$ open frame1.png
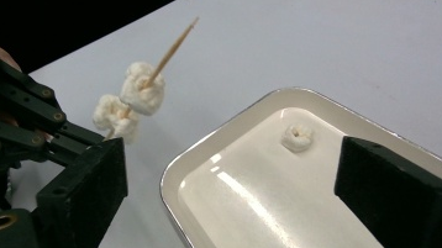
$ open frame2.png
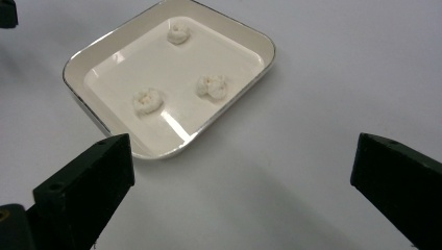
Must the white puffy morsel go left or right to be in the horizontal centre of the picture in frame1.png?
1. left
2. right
1
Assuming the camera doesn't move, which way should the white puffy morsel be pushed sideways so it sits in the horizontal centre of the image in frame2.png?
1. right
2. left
1
